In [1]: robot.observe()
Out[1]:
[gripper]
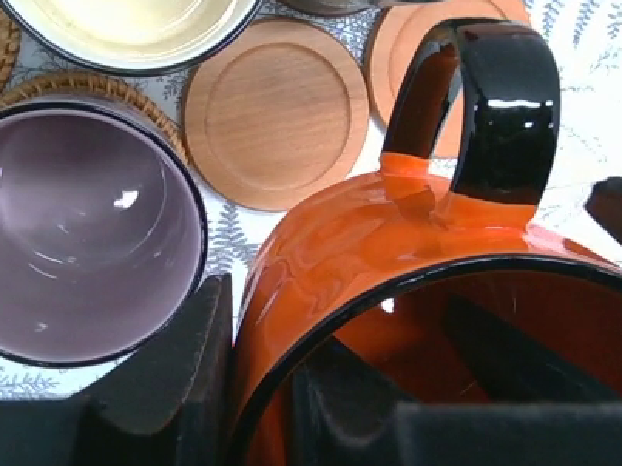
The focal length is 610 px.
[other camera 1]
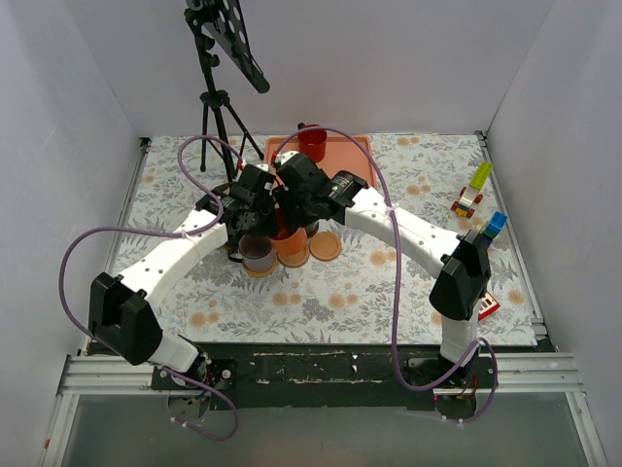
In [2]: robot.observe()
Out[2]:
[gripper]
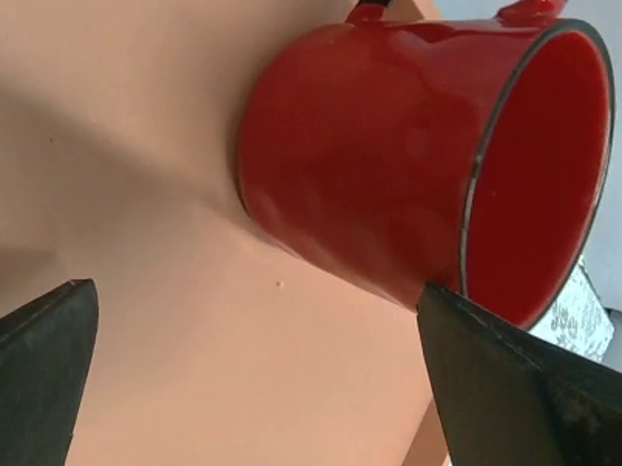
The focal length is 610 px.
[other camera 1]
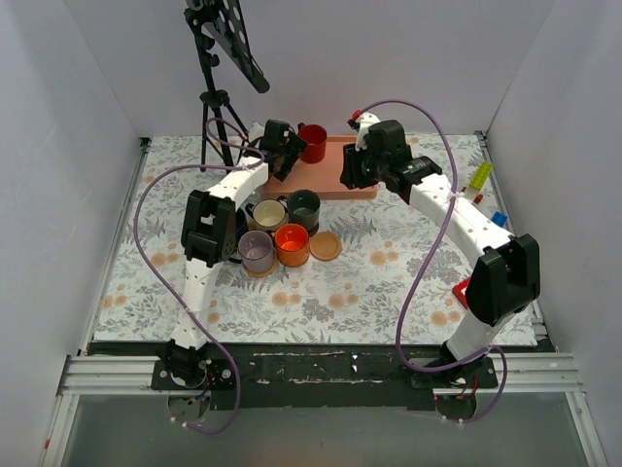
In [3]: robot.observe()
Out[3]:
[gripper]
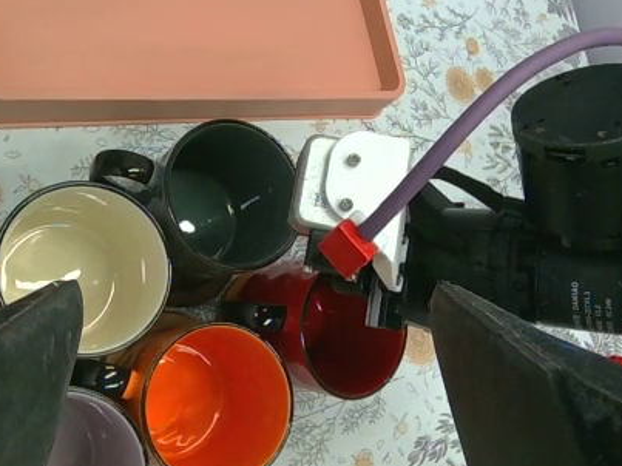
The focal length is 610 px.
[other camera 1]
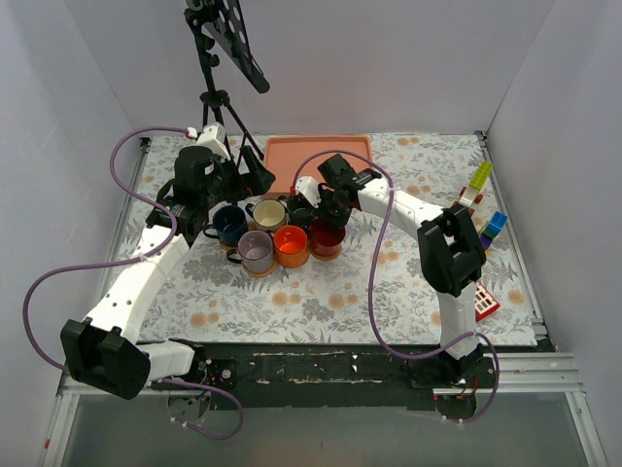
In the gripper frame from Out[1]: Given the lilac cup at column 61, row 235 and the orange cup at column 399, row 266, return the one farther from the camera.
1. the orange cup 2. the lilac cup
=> 2
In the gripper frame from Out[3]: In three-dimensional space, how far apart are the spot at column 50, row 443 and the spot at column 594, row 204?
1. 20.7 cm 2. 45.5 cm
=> 1
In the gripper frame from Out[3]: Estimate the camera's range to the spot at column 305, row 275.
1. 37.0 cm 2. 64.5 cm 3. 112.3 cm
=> 1
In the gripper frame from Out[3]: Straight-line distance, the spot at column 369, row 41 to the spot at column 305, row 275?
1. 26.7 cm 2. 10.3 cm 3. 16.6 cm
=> 1
